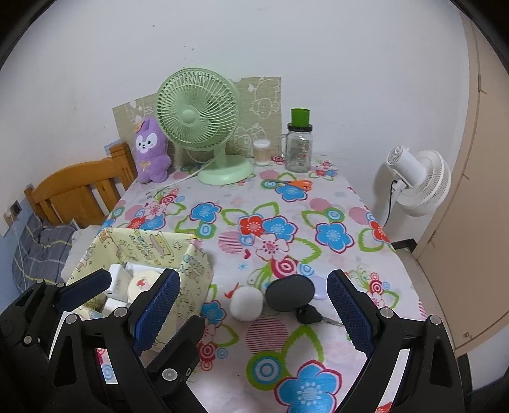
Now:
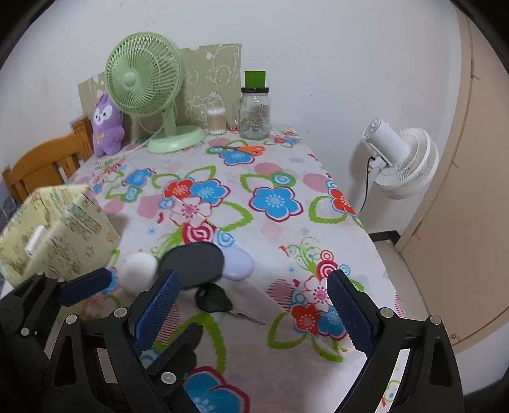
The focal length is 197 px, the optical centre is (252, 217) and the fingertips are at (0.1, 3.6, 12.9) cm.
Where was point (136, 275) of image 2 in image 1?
[251, 307]
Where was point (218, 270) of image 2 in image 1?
[312, 294]
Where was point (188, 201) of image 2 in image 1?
[266, 238]
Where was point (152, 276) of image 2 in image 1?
[262, 306]
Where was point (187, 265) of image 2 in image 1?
[288, 294]
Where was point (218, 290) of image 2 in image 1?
[311, 308]
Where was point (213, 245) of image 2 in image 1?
[303, 276]
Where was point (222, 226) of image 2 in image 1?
[301, 260]
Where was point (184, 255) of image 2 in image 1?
[284, 286]
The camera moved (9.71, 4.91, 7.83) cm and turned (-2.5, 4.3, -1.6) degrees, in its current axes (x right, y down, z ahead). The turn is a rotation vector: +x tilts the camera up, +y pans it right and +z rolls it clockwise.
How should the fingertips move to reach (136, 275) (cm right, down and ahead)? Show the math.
In image 1: (251, 307)
Lens distortion: too large to triangulate
Depth ≈ 17.8 cm
Right of the camera ≈ -12.5 cm
Down from the camera ≈ 6.2 cm
From the fingertips = (right, down, depth) - fingertips = (-12.5, 6.2, 17.8) - (0.1, 3.6, 12.9) = (-12.6, 2.6, 4.9) cm
Between the fingers? no
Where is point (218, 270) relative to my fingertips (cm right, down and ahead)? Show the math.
In image 1: (312, 294)
Lens distortion: too large to triangulate
Depth ≈ 18.9 cm
Right of the camera ≈ -3.4 cm
Down from the camera ≈ 5.3 cm
From the fingertips = (right, down, depth) - fingertips = (-3.4, 5.3, 18.9) - (0.1, 3.6, 12.9) = (-3.5, 1.7, 6.0) cm
Between the fingers? no
